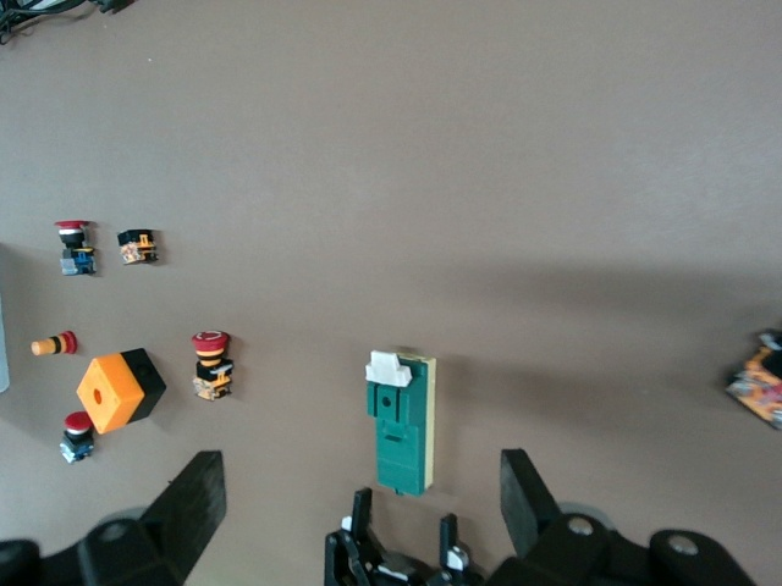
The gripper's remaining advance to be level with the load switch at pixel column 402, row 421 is 21.6 cm.
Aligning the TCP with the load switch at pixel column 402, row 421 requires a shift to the right.
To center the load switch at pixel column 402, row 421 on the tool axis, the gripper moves 2.0 cm right and 7.0 cm down.
